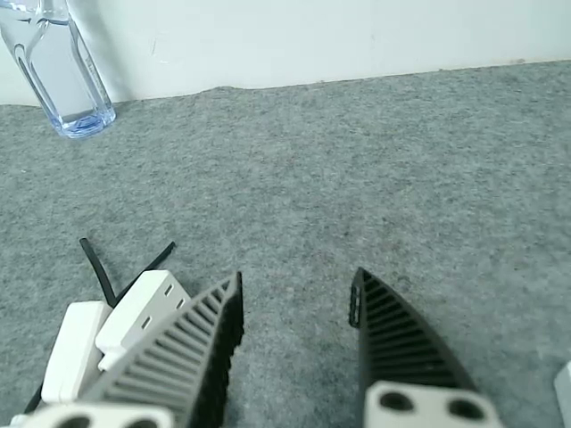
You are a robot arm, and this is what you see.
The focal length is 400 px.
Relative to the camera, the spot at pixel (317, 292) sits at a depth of 24.5 centimetres.
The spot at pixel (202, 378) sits 8.3 centimetres from the camera.
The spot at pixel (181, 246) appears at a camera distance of 28.4 centimetres.
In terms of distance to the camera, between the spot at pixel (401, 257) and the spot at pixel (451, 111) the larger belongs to the spot at pixel (451, 111).
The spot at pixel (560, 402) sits 18.7 centimetres from the camera.
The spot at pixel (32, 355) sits 23.4 centimetres from the camera.
